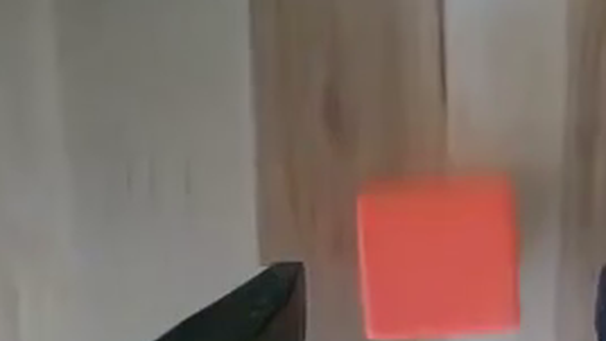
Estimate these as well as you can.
Let's figure out how wide the orange-red block at pixel (435, 222) is. [inches] Return JSON.
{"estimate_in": 1.2}
Give me the depth of the orange-red block at pixel (435, 222). [inches] Return JSON.
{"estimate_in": 5.7}
